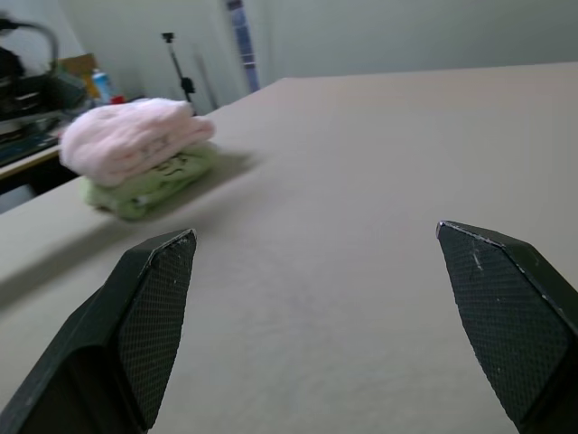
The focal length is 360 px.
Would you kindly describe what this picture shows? A pink folded towel rests on a green one on a pale tabletop, with two dark gripper fingers in the foreground and some blurry equipment in the background at the left.
Say whether the light green folded towel at pixel (153, 185) sits closer to the lens than point (260, 101) does. Yes or no? yes
Please report the distance between the lens and point (266, 418). Report lengths in meters. 0.175 m
So is the pale pink terry towel at pixel (135, 137) further from the camera than 0.3 m, would you say? Yes or no? yes
Which of point (541, 320) and point (124, 243) is the camera farther from? point (124, 243)
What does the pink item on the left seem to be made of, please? Soft, fluffy fabric
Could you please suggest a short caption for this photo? Folded towels on a table
